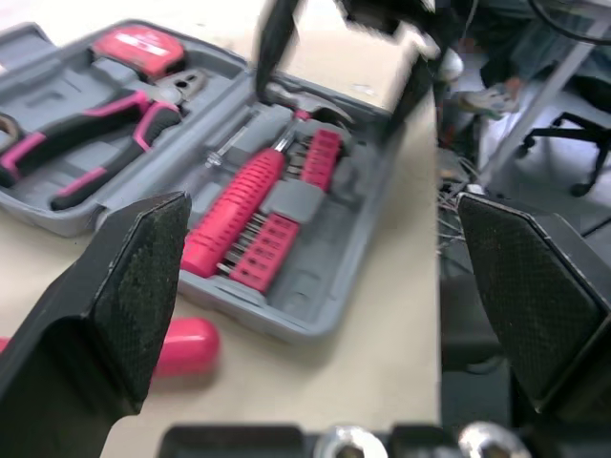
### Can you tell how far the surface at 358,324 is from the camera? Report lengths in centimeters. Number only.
19

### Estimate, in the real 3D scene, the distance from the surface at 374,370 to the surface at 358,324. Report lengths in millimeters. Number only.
23

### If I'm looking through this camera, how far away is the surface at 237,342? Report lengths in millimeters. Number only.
170

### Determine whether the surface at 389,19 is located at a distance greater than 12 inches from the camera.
no

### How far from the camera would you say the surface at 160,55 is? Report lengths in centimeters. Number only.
28

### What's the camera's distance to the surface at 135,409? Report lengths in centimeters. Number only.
7

